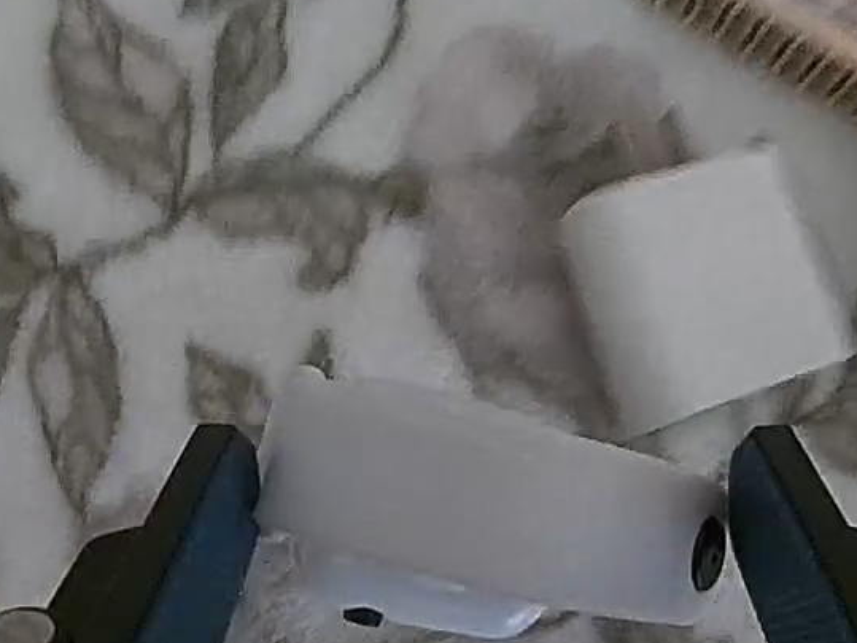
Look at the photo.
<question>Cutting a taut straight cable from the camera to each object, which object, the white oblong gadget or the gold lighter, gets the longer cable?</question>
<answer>the gold lighter</answer>
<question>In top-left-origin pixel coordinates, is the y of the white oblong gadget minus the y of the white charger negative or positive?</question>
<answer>positive</answer>
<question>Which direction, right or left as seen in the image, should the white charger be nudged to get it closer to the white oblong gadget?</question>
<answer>left</answer>
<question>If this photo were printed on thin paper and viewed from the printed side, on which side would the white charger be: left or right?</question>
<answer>right</answer>
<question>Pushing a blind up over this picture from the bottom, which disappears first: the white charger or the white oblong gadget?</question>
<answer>the white oblong gadget</answer>
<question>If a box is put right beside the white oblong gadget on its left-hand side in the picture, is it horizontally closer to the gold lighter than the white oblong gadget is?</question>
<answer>no</answer>
